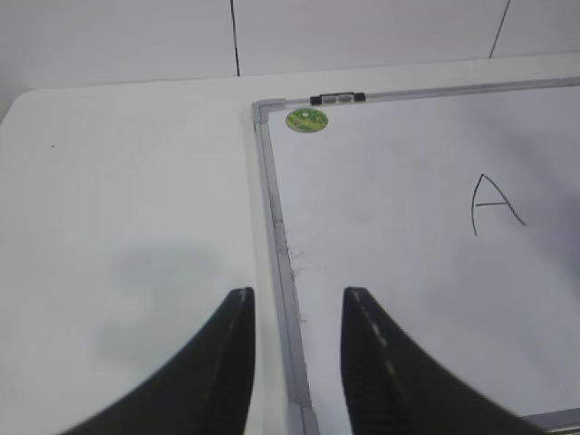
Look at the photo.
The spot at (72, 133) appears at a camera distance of 22.4 inches.
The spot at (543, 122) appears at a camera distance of 22.6 inches.
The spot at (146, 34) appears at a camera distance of 24.0 inches.
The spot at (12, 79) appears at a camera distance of 24.8 inches.
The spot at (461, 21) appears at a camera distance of 25.6 inches.
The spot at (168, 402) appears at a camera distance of 2.7 inches.
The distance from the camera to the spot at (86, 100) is 24.5 inches.
